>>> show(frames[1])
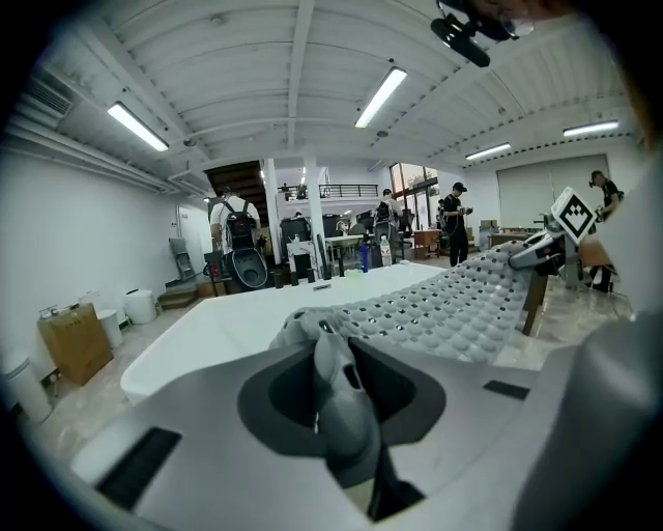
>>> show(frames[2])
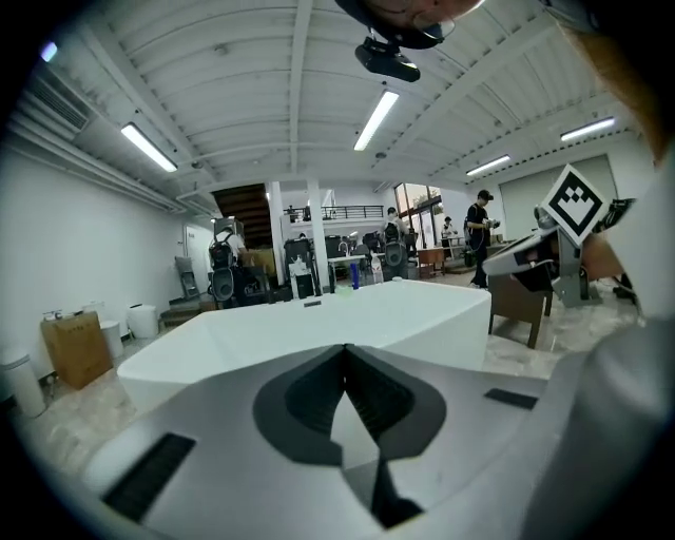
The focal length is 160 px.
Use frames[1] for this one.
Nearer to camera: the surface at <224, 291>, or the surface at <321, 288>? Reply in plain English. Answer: Out of the surface at <224, 291> and the surface at <321, 288>, closest to the camera is the surface at <321, 288>.
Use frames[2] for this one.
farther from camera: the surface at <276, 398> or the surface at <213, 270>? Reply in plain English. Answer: Seen from the camera, of the surface at <276, 398> and the surface at <213, 270> the further one is the surface at <213, 270>.
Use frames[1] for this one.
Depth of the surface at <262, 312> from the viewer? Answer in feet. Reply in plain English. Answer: The estimated depth of the surface at <262, 312> from the camera is 2.7 ft.
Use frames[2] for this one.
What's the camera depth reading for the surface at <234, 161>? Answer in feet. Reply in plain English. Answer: The surface at <234, 161> is at a depth of 7.0 ft.
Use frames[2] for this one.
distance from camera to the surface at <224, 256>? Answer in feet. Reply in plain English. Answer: The camera is separated from the surface at <224, 256> by 6.1 ft.
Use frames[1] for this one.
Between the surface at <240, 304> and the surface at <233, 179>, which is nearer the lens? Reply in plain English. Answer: Between the surface at <233, 179> and the surface at <240, 304>, the one closer to the camera is the surface at <240, 304>.
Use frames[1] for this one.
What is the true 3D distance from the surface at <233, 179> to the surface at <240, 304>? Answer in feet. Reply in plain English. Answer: A straight line from the surface at <233, 179> to the surface at <240, 304> would be 11.8 ft long.
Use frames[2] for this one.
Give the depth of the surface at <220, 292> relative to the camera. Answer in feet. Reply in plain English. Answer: The distance from the camera to the surface at <220, 292> is 6.0 ft.
